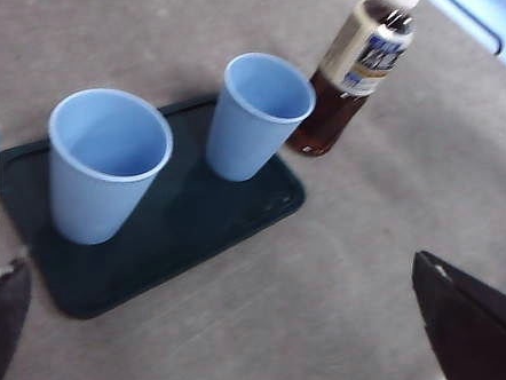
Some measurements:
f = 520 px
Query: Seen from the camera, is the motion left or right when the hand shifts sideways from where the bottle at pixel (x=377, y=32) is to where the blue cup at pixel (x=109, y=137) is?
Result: Left
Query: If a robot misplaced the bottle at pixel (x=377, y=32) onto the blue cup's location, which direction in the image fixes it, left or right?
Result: Right
